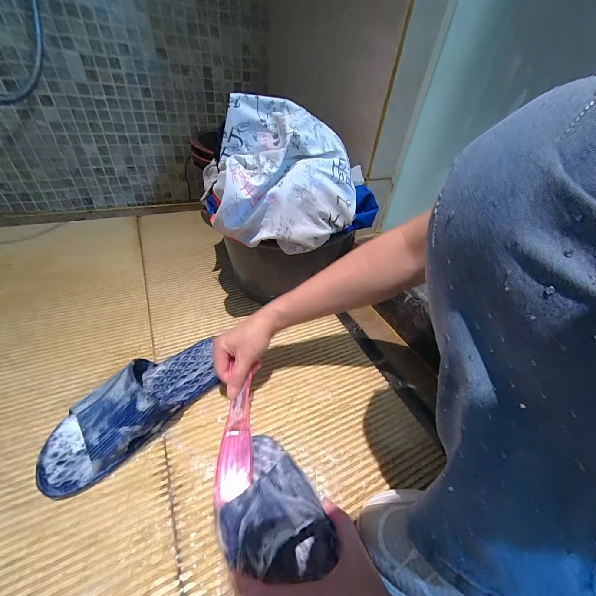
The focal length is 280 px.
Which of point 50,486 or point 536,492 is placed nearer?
point 536,492

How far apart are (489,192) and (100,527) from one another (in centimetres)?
47.1

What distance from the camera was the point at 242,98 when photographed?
0.382 m

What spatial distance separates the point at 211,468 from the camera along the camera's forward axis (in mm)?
356

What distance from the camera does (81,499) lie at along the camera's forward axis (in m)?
0.321

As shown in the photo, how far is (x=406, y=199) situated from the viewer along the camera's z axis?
730 mm

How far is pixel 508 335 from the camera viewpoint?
163 millimetres

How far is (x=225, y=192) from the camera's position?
371mm

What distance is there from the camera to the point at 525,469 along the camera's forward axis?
19.0cm

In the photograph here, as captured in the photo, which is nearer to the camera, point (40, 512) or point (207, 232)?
point (40, 512)

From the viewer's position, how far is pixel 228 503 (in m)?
0.304

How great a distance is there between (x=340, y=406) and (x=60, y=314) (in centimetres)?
53.5

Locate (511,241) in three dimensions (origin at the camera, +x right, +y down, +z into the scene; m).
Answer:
(0.111, -0.030, 0.143)

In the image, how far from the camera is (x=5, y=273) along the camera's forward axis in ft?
1.906

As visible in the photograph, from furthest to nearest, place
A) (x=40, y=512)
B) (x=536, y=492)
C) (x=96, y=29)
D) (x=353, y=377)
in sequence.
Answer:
(x=96, y=29) → (x=353, y=377) → (x=40, y=512) → (x=536, y=492)

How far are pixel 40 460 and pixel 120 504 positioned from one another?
0.111 metres

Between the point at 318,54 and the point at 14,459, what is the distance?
120.0cm

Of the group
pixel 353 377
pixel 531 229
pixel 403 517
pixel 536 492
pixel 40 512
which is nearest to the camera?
pixel 531 229

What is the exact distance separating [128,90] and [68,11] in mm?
159

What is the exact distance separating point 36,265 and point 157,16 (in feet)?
2.217

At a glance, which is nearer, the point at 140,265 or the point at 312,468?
the point at 312,468

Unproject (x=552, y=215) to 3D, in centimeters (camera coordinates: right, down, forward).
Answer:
(12.3, -4.0, 13.3)

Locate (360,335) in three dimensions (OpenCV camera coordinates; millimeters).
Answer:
(133, 79, 580)
